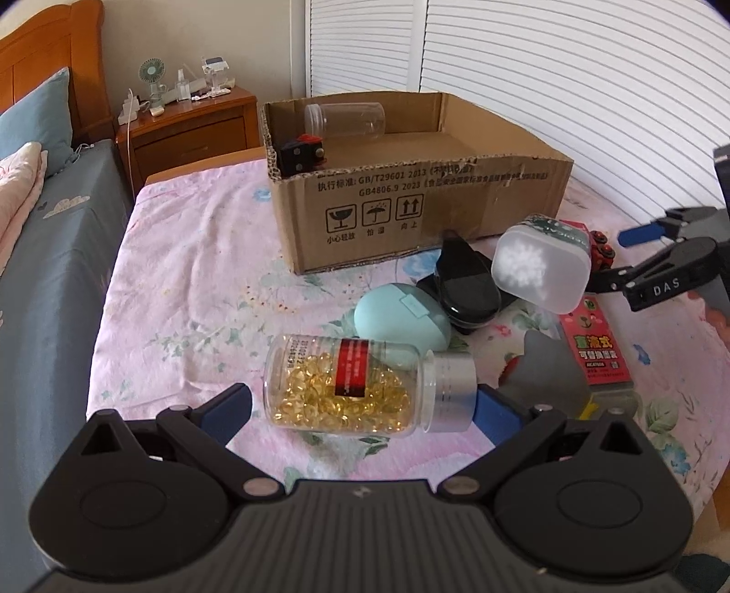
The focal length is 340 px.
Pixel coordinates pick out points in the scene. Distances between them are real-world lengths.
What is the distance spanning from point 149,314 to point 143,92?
4.268ft

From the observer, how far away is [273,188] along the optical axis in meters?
0.19

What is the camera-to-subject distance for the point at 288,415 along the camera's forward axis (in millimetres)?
129

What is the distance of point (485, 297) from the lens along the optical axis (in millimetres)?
200

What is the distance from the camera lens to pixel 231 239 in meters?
0.27

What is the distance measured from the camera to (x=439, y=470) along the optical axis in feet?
0.50

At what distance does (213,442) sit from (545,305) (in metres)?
0.19

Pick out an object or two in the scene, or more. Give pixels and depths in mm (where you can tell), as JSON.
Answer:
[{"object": "open cardboard box", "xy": [411, 192], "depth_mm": 217}, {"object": "black-red toy", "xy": [301, 153], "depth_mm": 299}, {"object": "nightstand", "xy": [187, 123], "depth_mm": 849}, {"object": "pink-red packet", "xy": [598, 342], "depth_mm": 191}, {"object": "clear jar", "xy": [345, 120]}, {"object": "teal case", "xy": [402, 319], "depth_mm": 189}]

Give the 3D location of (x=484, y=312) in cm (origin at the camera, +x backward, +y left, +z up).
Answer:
(-19.3, -7.4, -0.4)

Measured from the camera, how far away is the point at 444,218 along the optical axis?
0.24 meters

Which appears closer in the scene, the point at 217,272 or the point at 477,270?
the point at 477,270

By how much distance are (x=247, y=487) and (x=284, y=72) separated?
1.62 metres

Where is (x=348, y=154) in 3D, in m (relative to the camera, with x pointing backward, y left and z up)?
(-0.357, 0.013, 0.171)

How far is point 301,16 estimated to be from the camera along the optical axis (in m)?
1.04

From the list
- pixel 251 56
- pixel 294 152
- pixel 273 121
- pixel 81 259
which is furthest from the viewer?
pixel 251 56

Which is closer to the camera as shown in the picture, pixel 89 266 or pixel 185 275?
pixel 185 275

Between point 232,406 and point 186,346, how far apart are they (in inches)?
3.94

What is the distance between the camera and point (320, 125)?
344mm
